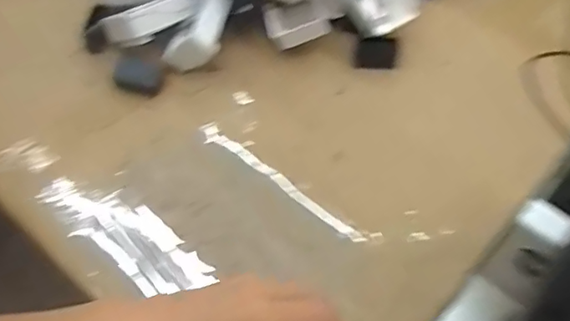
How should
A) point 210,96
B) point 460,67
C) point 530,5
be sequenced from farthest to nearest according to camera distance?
point 530,5 > point 460,67 > point 210,96

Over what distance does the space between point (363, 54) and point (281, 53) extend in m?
0.088

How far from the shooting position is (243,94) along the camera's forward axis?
1.781ft

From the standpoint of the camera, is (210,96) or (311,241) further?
(210,96)

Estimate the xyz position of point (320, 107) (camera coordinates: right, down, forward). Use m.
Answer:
(0.036, -0.054, 0.543)

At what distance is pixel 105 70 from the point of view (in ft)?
1.815

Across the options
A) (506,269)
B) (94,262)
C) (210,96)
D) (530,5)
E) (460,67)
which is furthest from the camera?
(530,5)

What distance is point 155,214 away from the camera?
45.9cm

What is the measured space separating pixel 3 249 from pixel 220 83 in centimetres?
97.0

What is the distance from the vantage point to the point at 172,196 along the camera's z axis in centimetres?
47.0

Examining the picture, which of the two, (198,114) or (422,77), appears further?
(422,77)

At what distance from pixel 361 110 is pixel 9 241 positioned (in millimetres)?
1044

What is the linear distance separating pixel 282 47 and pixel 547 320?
390 mm

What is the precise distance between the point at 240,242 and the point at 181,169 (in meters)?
0.093

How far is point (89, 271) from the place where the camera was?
0.436 meters

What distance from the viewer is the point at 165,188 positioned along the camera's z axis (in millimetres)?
474

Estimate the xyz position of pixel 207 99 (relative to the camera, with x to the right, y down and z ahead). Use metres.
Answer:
(-0.077, -0.061, 0.538)

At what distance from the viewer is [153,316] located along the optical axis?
0.312 metres

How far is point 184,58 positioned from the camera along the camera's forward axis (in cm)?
54.0

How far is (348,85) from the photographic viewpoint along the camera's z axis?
56.3 cm

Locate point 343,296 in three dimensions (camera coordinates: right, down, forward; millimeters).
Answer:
(47, 107, 426)

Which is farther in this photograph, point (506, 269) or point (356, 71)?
point (356, 71)

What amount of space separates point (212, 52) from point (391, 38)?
19.1 cm
